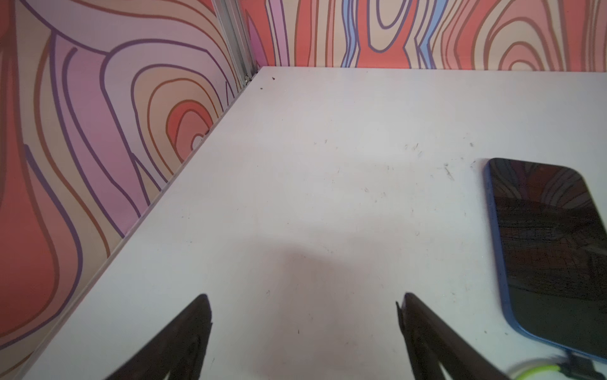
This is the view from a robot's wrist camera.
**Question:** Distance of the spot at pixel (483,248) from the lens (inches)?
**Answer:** ~6.8 inches

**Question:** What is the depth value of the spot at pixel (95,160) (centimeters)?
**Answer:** ~23.7 centimeters

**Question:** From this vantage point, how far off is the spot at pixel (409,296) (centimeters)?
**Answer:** ~9.0 centimeters

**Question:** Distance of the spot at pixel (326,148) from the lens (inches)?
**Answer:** ~10.3 inches

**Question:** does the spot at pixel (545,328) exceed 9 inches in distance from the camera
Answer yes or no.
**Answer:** No

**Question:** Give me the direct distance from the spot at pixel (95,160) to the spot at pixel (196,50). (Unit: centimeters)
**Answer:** ~22.3 centimeters

